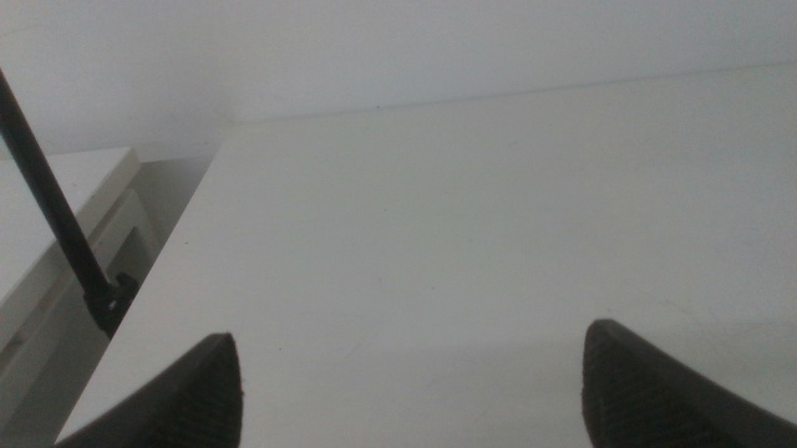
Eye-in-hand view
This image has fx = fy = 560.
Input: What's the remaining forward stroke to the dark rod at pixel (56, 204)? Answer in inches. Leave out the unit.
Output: 12.6
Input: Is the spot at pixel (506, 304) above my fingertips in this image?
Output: yes
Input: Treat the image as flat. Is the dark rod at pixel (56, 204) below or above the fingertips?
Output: above
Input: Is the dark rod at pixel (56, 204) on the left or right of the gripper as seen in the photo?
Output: left
